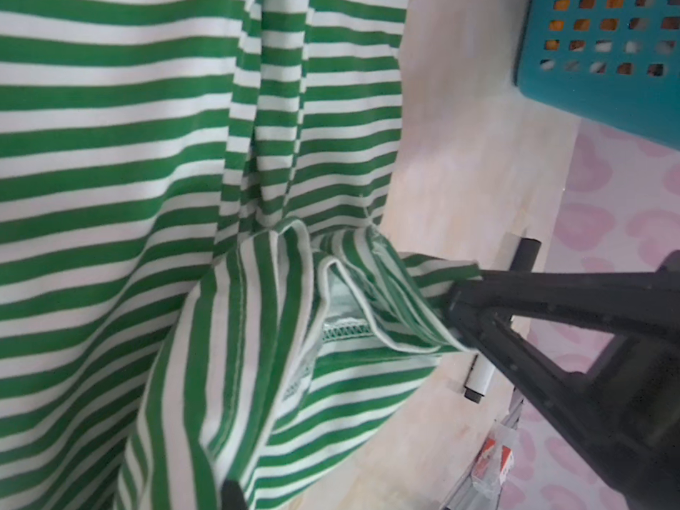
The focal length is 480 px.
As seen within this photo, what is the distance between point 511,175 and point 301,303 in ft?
1.07

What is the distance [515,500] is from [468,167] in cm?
59.6

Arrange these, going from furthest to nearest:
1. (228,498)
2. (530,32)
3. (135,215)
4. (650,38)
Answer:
1. (530,32)
2. (650,38)
3. (135,215)
4. (228,498)

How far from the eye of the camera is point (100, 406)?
0.13 m

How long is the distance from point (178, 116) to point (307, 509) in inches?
9.93

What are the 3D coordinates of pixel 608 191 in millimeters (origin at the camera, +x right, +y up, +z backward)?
(265, 64, -592)

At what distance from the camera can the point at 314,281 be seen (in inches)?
5.46

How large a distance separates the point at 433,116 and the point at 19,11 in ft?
0.74

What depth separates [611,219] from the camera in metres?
0.60

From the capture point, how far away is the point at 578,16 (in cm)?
30.9

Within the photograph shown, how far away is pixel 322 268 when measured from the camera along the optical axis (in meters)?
0.14

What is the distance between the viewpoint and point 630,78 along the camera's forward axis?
30.1 centimetres

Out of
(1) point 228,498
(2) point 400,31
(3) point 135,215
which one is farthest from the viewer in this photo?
(2) point 400,31

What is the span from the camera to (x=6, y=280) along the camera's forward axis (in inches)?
3.80

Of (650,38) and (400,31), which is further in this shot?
(650,38)

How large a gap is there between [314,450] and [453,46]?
20.5cm

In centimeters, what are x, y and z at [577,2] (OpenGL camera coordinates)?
(12.6, 13.3, -30.9)

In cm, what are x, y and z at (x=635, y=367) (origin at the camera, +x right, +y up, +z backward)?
(8.1, -3.0, -16.9)

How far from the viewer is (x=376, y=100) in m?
0.18

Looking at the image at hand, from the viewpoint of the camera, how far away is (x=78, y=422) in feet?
0.40

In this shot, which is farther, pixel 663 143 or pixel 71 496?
pixel 663 143

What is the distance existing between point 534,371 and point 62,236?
160 millimetres

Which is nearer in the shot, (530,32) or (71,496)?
(71,496)
